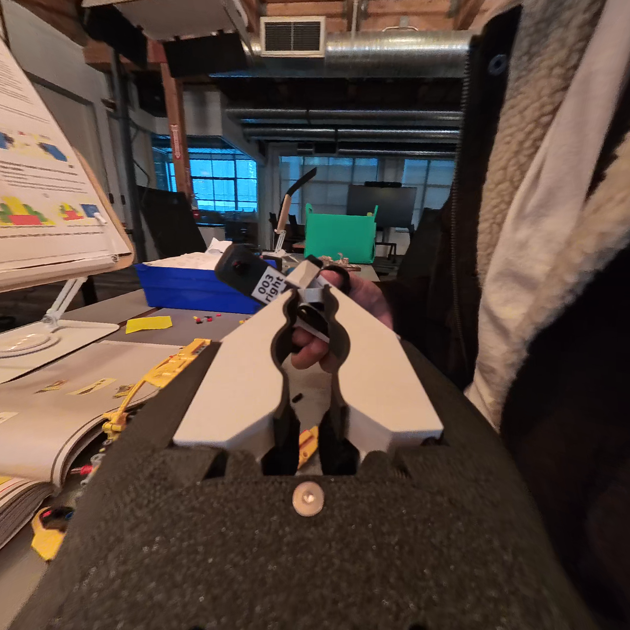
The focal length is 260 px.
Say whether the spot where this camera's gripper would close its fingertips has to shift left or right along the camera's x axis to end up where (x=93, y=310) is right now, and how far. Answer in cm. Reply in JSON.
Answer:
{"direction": "left", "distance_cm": 50.5}

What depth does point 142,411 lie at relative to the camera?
0.230ft

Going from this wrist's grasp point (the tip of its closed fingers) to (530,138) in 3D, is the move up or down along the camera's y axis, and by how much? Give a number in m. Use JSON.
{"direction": "up", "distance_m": 0.101}

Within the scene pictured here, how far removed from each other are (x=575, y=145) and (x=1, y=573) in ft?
1.39

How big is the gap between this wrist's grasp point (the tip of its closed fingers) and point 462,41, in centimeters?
408.3

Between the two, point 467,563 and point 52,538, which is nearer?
point 467,563

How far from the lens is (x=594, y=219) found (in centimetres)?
12.1

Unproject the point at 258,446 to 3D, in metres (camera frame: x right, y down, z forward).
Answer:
(-0.015, 0.034, 0.068)

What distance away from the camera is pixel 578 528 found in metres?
0.15

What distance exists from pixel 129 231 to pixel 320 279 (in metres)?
0.83

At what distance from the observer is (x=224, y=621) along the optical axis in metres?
0.04

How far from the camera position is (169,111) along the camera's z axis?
3807 millimetres

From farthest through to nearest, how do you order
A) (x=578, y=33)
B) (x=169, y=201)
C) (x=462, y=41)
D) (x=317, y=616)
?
1. (x=462, y=41)
2. (x=169, y=201)
3. (x=578, y=33)
4. (x=317, y=616)

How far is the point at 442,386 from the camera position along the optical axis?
0.255ft

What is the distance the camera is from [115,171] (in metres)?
4.34

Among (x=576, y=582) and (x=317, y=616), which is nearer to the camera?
(x=317, y=616)

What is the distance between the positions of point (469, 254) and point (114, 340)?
552 mm

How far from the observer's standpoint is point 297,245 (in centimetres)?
299.1

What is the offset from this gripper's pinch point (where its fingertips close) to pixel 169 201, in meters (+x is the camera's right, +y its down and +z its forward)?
(-0.806, -0.615, 1.315)

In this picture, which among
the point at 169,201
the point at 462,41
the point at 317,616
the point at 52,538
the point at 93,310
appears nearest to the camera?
the point at 317,616

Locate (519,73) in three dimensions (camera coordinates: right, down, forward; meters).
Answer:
(0.134, -0.158, 0.173)

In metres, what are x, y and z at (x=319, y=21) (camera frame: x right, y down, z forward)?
(0.041, -2.962, 2.664)

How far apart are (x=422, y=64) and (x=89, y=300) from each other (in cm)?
404.4

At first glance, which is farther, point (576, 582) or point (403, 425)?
point (576, 582)

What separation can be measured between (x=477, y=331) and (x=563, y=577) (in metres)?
0.25

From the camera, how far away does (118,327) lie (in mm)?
511

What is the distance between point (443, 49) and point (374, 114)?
2128mm
